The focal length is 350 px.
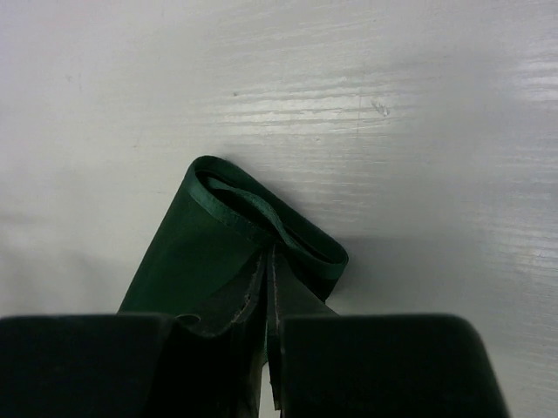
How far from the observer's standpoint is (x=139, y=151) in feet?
0.599

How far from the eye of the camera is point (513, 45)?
10.3 centimetres

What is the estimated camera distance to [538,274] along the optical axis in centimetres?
11.5

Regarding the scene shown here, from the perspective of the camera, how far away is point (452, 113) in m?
0.115

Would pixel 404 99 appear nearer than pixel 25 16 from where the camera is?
Yes

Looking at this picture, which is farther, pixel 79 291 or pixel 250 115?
pixel 79 291

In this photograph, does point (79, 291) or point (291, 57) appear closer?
point (291, 57)

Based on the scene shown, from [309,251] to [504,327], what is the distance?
7.6 centimetres

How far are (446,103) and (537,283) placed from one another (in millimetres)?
68

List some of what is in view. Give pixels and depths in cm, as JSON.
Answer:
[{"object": "case", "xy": [218, 234], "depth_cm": 15.1}]

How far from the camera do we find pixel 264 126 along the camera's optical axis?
0.147m

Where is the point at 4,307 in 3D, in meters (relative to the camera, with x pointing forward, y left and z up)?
(0.302, 0.244, -0.085)

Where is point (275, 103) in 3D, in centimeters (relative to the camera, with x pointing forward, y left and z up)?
(14.2, 0.2, 4.5)

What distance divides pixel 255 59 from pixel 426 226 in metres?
0.095

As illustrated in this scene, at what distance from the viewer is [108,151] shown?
0.635 feet

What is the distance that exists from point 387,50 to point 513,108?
0.147ft

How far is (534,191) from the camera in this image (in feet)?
0.360

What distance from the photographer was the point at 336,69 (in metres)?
0.128
